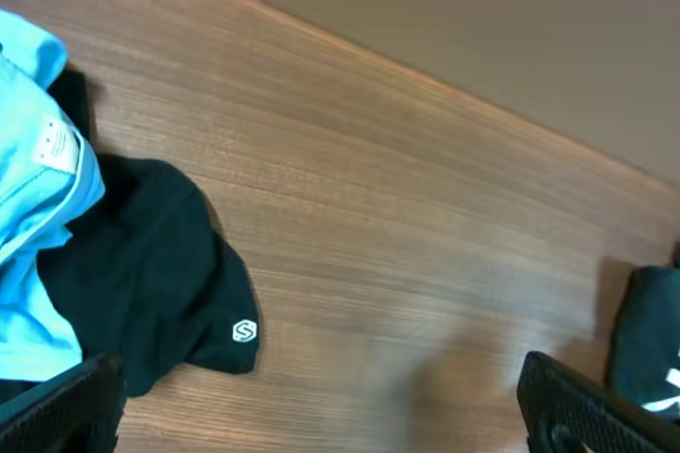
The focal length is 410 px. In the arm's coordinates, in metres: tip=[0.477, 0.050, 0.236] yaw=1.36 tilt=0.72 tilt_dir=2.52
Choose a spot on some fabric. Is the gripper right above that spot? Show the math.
Fabric: at (10, 167)
Where the gripper would land: (222, 326)
Gap right in the picture ≈ -0.124 m
Gap up in the picture ≈ 0.087 m
Picture right, in the arm's axes = (cos(yaw), sin(yaw)) = (cos(1.36), sin(1.36)) = (0.209, 0.978)
Picture up, in the arm's axes = (-sin(yaw), cos(yaw)) = (-0.978, 0.209)
Move = gap right · picture right + gap up · picture up = -0.124 · (0.209, 0.978) + 0.087 · (-0.978, 0.209) = (-0.111, -0.103) m
Target = tip + move = (0.477, 0.050) + (-0.111, -0.103) = (0.366, -0.053) m
Distance to move = √((-0.111)² + (-0.103)²) = 0.151 m
Lined up (within 0.02 m)? 0.151 ≥ 0.02, so no
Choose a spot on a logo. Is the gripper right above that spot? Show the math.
Logo: at (244, 327)
Where the gripper would land: (222, 326)
Gap right in the picture ≈ 0.018 m
Gap up in the picture ≈ -0.001 m
Picture right, in the arm's axes = (cos(yaw), sin(yaw)) = (cos(1.36), sin(1.36)) = (0.209, 0.978)
Picture up, in the arm's axes = (-sin(yaw), cos(yaw)) = (-0.978, 0.209)
Move = gap right · picture right + gap up · picture up = 0.018 · (0.209, 0.978) + (-0.001) · (-0.978, 0.209) = (0.005, 0.017) m
Target = tip + move = (0.477, 0.050) + (0.005, 0.017) = (0.482, 0.067) m
Distance to move = √(0.005² + 0.017²) = 0.018 m
Lined up (within 0.02 m)? 0.018 < 0.02, so yes
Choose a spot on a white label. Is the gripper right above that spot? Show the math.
White label: at (54, 155)
Where the gripper would land: (222, 326)
Gap right in the picture ≈ -0.104 m
Gap up in the picture ≈ 0.096 m
Picture right, in the arm's axes = (cos(yaw), sin(yaw)) = (cos(1.36), sin(1.36)) = (0.209, 0.978)
Picture up, in the arm's axes = (-sin(yaw), cos(yaw)) = (-0.978, 0.209)
Move = gap right · picture right + gap up · picture up = -0.104 · (0.209, 0.978) + 0.096 · (-0.978, 0.209) = (-0.116, -0.082) m
Target = tip + move = (0.477, 0.050) + (-0.116, -0.082) = (0.361, -0.032) m
Distance to move = √((-0.116)² + (-0.082)²) = 0.142 m
Lined up (within 0.02 m)? 0.142 ≥ 0.02, so no
